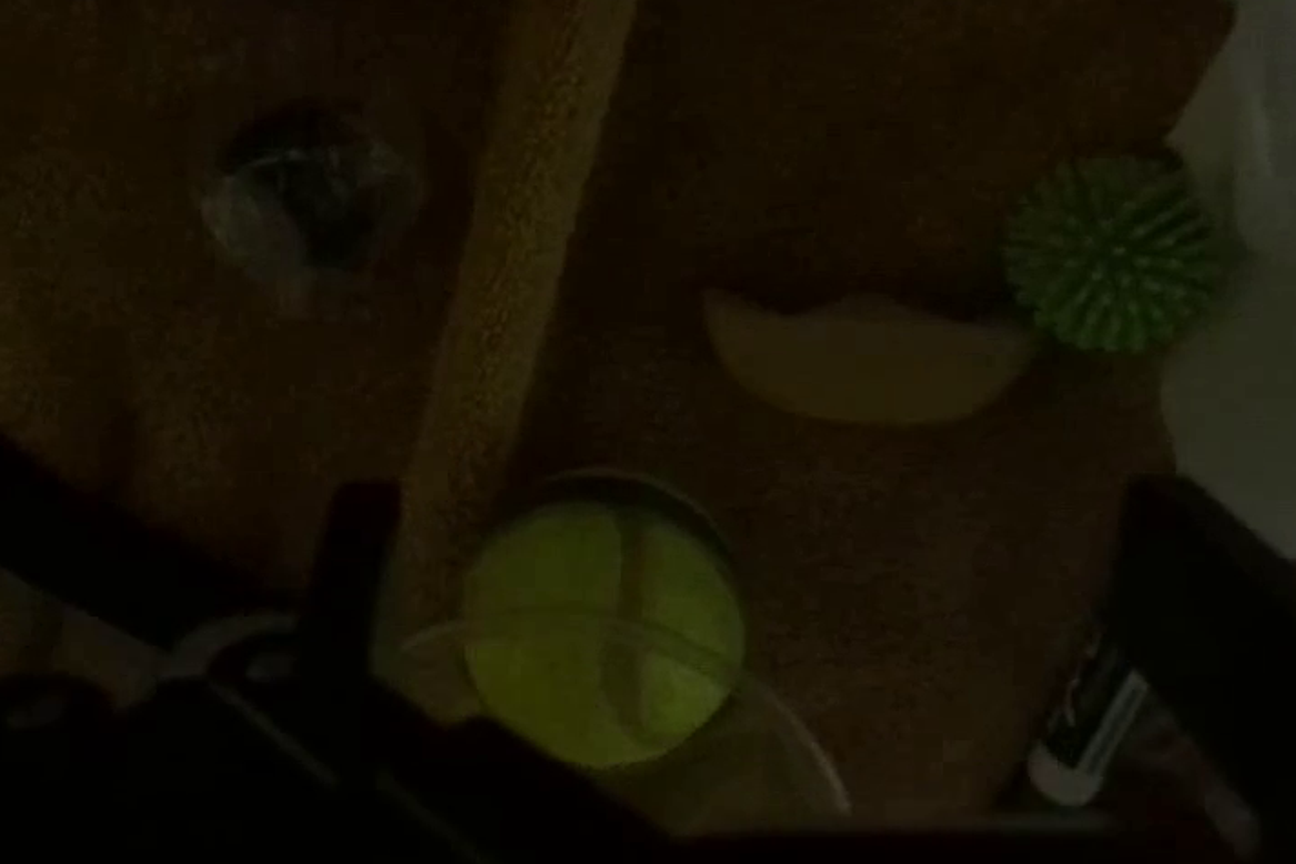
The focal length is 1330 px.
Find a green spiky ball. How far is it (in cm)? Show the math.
Pixel: (1116, 264)
Opposite edges: (1113, 157), (1113, 351)
Size in pixels = 351 − 157 = 194 px
Physical size ≈ 3.7 cm
Depth = focal length × physical size ÷ size in pixels = 1330 × 3.7 ÷ 194 = 25.4 cm
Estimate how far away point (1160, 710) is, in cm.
30.9
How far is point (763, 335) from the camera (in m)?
0.281
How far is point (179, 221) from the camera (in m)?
0.305
